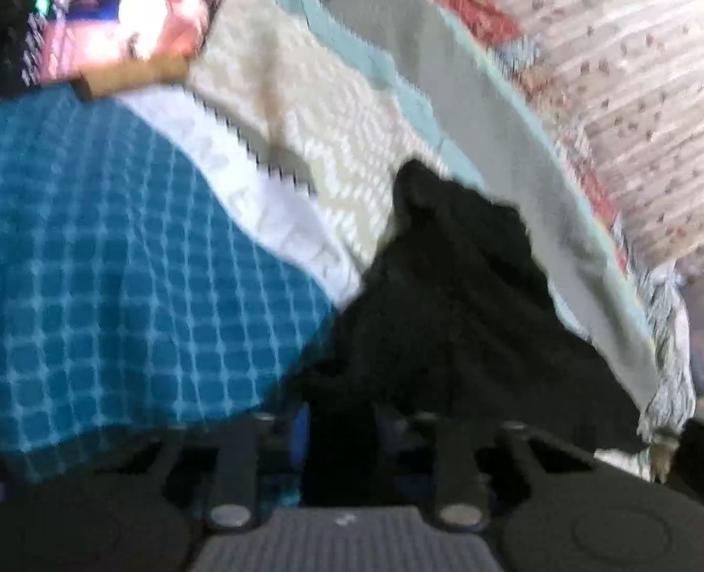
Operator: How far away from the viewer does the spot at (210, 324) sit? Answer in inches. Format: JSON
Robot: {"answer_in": 5.3}
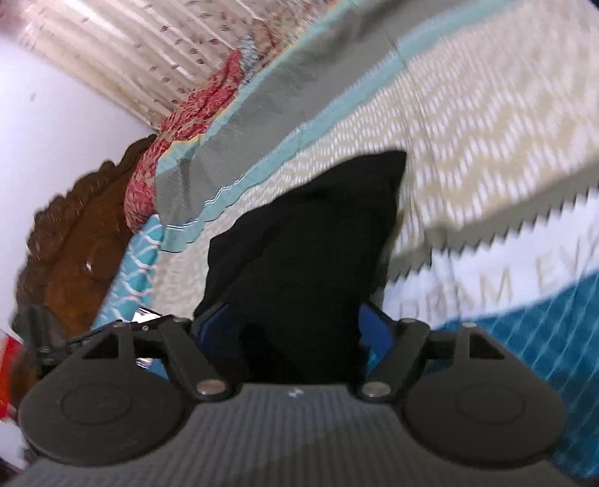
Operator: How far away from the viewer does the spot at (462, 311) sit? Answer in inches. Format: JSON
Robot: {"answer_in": 5.3}
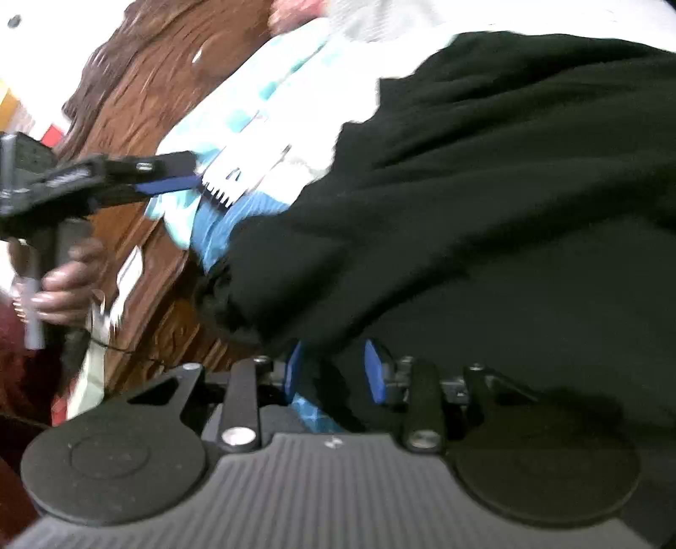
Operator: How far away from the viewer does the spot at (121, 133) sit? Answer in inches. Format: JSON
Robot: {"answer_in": 29.4}
